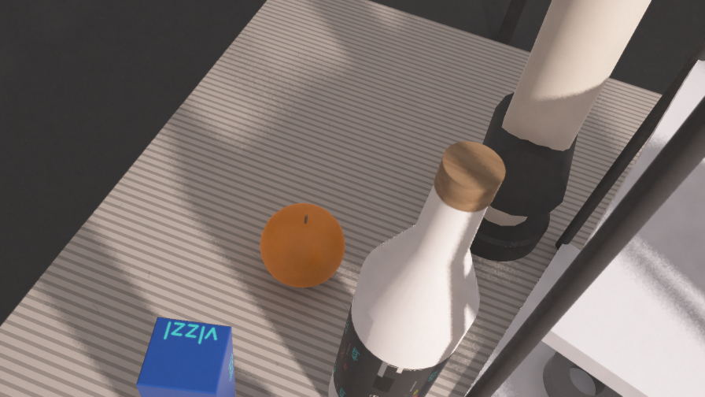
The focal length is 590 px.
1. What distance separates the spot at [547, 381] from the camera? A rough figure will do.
52 cm or so.
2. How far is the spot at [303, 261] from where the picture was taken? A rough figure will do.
51 cm.
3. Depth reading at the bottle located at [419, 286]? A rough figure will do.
About 32 cm.
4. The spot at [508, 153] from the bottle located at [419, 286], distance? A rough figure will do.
roughly 23 cm
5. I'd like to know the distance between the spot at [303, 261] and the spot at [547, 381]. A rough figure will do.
Around 24 cm.
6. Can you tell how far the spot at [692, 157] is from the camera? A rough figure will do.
Around 18 cm.
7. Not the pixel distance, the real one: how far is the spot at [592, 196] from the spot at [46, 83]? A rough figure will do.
Around 156 cm.
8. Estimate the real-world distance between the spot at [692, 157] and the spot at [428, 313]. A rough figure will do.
Straight line: 18 cm.
